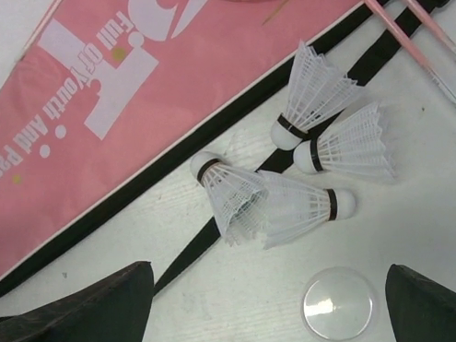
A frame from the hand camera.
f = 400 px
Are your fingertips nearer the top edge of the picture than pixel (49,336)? Yes
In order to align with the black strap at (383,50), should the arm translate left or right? Right
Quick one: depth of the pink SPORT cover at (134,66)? 33 cm
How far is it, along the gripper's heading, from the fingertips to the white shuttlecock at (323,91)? 17 cm
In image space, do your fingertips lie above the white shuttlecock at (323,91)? No
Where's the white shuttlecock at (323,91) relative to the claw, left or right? Right
